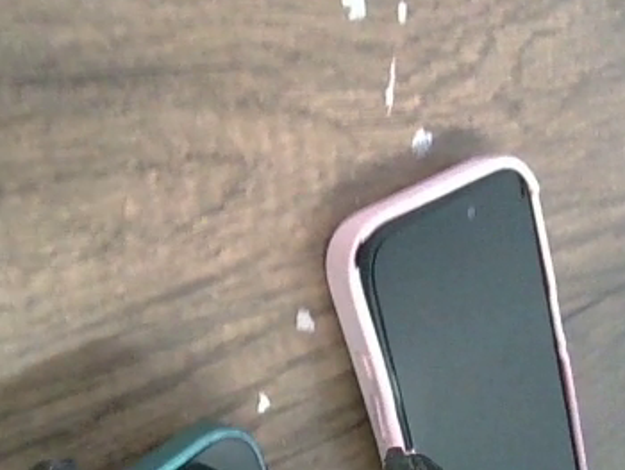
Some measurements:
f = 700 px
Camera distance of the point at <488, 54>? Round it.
22 cm from the camera.
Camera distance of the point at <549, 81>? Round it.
24 cm from the camera.
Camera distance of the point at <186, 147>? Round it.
15 cm from the camera.
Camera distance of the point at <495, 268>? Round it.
21 cm from the camera.
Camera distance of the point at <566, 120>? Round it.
25 cm from the camera.
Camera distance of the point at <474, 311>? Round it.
20 cm from the camera.
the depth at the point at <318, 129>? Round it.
18 cm.
